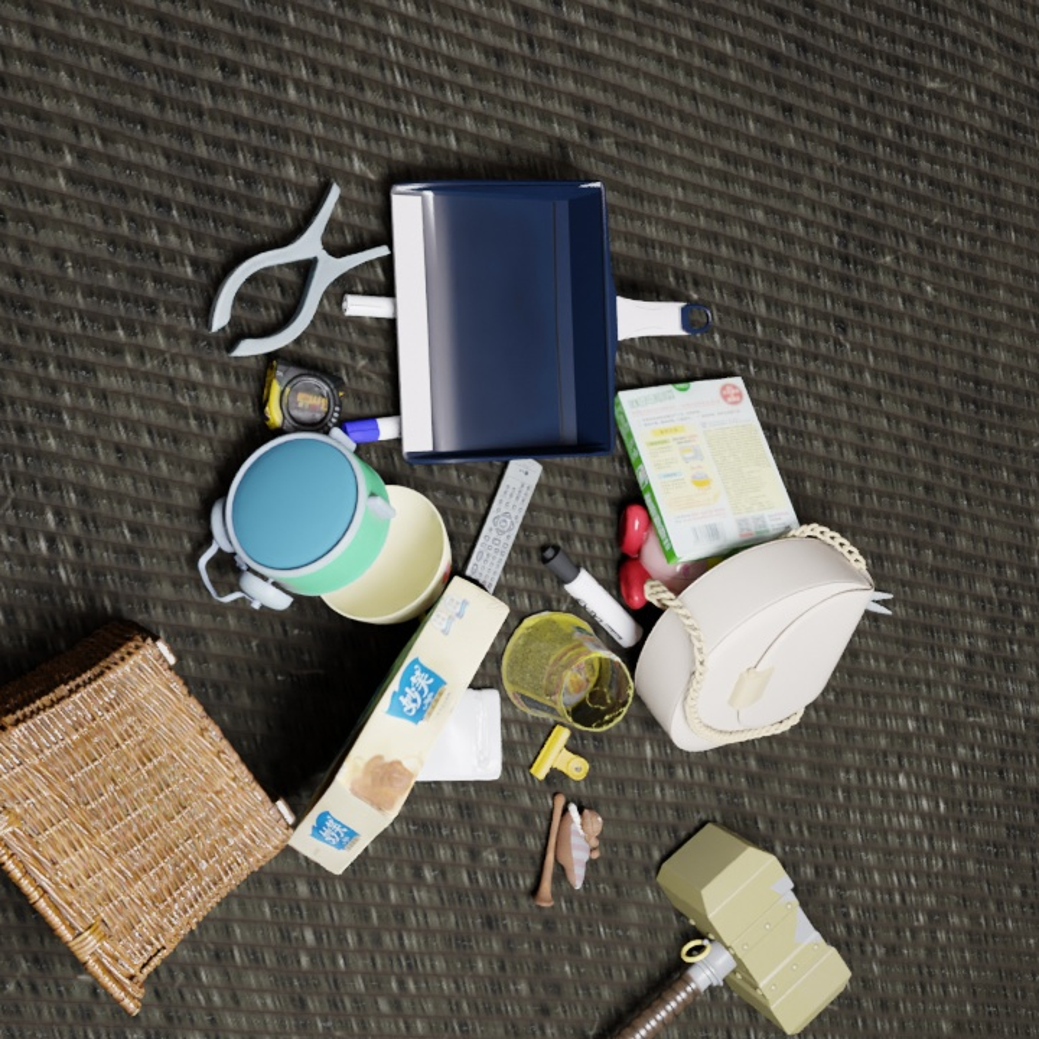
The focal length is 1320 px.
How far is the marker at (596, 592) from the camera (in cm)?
121.6
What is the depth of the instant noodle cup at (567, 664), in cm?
117.1
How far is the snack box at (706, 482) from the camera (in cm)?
120.3
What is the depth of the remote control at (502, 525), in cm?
118.3
